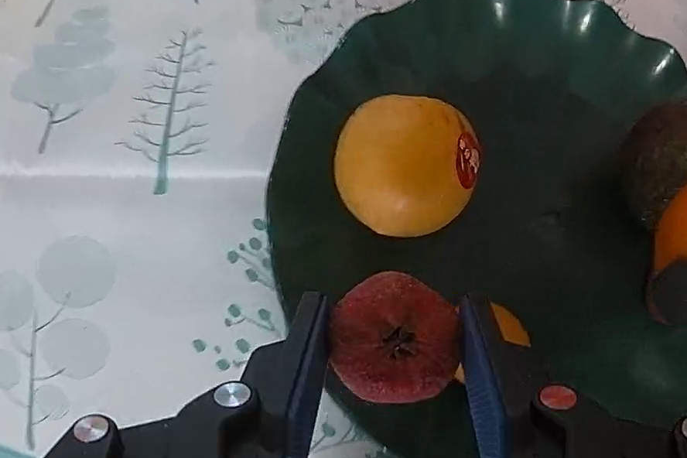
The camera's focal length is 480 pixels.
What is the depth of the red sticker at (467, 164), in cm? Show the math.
Real size: about 2.0 cm
Edges: (465, 188), (470, 133)
Size in the image = sqrt((470 - 465)^2 + (188 - 133)^2) = 55 px
Distance = focal length * real size / size in the image = 480 * 2.0 / 55 = 17.5 cm
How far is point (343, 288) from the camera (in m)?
0.17
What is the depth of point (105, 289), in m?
0.18
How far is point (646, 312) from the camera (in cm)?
18.9
